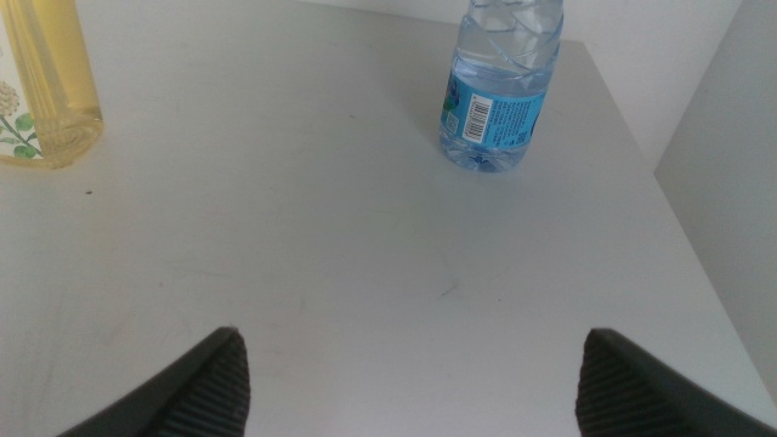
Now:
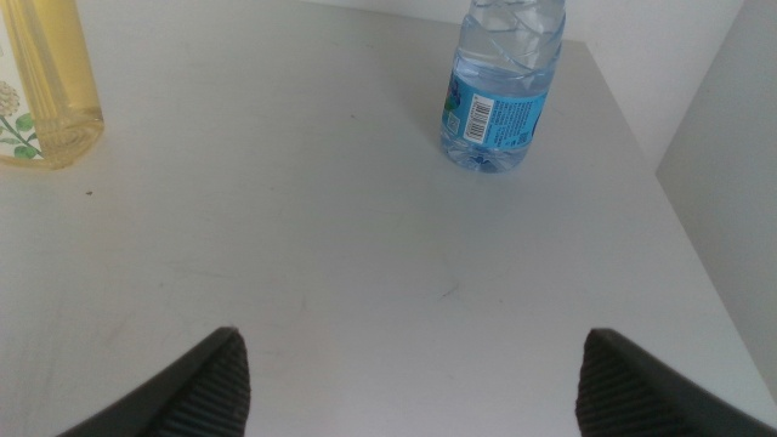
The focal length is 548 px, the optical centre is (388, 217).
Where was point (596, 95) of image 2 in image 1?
[595, 95]
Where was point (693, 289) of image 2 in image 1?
[691, 288]
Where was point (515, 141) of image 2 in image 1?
[514, 141]
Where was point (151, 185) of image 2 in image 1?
[150, 184]
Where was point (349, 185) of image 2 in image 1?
[347, 184]
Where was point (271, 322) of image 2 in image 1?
[270, 321]
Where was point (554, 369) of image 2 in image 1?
[552, 368]
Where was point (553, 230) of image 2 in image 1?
[551, 229]
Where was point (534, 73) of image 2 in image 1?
[533, 73]
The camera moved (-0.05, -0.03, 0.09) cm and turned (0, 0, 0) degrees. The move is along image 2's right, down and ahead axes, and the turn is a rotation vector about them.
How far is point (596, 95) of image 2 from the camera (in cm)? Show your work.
Same point in image 1: (595, 95)
Lens distortion: small
Without the rotation = (595, 95) rotated by (0, 0, 0) degrees = (595, 95)
Disparity in x = 595 - 596 = -1 px, too small to triangulate
Estimated depth: about 50.7 cm
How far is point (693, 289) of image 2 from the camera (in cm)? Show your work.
Same point in image 1: (691, 288)
Lens distortion: small
Without the rotation = (691, 288) rotated by (0, 0, 0) degrees = (691, 288)
Disparity in x = 691 - 693 = -2 px, too small to triangulate
Estimated depth: about 32.9 cm
